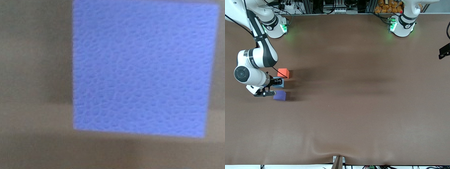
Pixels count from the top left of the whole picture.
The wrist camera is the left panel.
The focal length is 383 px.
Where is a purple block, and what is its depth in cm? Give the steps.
Location: (146, 63)
Edge pixels: (72, 59), (212, 69)
Size in pixels = √((212 − 72)² + (69 − 59)²) = 140 px
True size ≈ 6.0 cm
Distance from the camera = focal length × true size / size in pixels = 383 × 6.0 / 140 = 16.4 cm
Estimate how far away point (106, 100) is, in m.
0.17
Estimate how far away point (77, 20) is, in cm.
15.6
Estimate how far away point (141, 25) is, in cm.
15.6
